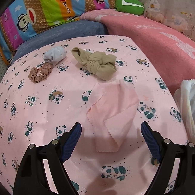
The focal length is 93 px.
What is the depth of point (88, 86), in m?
0.173
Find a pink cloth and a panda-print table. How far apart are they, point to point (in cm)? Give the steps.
Pink cloth: pixel (114, 108), depth ≈ 15.1 cm
Panda-print table: pixel (34, 120), depth ≈ 12.7 cm
Gap in the image plane ≈ 15.3 cm
Depth gap = 15.1 - 12.7 = 2.4 cm
Total distance = √(gap in the image plane² + depth gap²) = √(15.3² + 2.4²) = 15.5 cm
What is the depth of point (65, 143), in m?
0.070
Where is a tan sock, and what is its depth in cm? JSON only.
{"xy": [97, 64], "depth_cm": 16.6}
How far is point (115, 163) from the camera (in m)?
0.106
